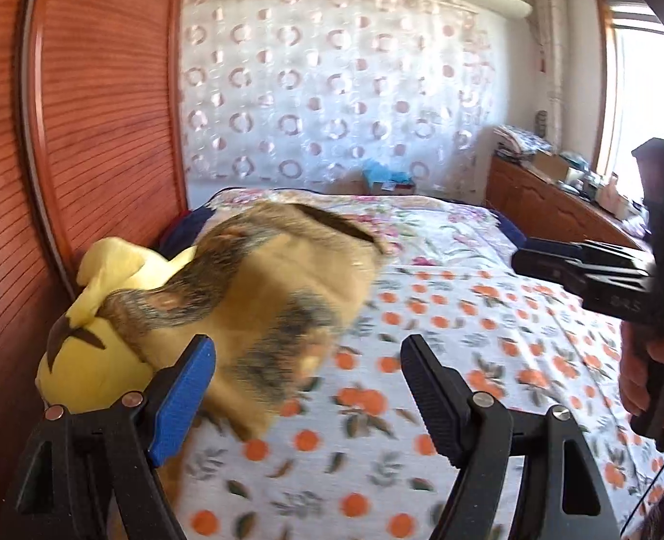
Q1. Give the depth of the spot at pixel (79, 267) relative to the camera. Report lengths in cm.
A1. About 50.2 centimeters

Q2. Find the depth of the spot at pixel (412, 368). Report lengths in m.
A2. About 0.106 meters

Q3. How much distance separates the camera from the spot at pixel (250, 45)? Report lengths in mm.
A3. About 1509 millimeters

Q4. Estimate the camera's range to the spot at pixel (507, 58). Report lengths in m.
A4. About 1.601 meters

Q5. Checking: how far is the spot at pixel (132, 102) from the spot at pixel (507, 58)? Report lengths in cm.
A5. About 248.3 centimeters

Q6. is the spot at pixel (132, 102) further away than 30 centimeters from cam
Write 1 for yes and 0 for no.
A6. 1

